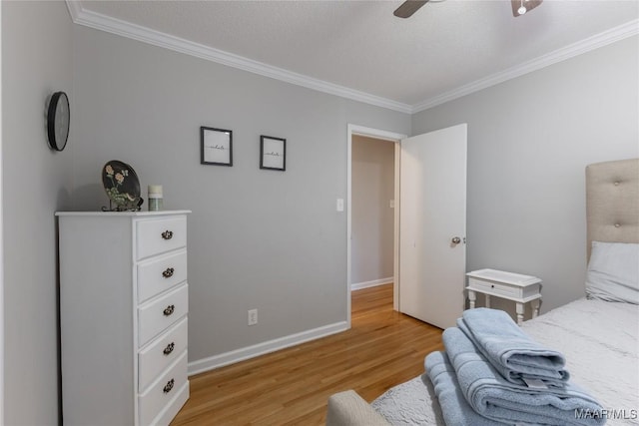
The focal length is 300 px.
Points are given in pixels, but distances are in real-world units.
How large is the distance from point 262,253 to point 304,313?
2.31 ft

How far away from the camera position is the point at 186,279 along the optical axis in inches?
72.9

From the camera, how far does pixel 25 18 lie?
1129mm

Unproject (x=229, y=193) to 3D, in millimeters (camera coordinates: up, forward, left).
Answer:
(153, 2281, 690)

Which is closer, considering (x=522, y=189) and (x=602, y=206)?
(x=602, y=206)

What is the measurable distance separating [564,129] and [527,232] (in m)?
0.82

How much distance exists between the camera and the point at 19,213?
1.08 meters

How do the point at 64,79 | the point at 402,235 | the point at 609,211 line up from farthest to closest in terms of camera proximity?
the point at 402,235, the point at 609,211, the point at 64,79

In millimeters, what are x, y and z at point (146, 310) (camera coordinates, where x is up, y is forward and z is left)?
(-486, 1483, 861)

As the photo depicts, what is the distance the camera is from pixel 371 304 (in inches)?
146

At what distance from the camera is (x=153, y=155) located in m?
2.00

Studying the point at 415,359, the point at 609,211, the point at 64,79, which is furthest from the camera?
the point at 415,359

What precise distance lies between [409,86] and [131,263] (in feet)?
8.75

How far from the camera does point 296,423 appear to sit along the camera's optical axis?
165 centimetres

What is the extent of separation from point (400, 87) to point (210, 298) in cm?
251

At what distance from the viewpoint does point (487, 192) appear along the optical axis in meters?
2.70

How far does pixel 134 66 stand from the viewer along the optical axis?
193 cm

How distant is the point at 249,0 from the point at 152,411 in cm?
224

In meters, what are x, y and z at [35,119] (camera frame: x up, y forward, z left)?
(0.39, 1.24, 1.18)

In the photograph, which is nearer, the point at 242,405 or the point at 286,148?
the point at 242,405

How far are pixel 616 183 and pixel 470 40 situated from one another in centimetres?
130

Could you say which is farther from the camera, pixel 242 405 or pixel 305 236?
pixel 305 236

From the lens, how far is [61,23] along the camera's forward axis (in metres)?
1.55
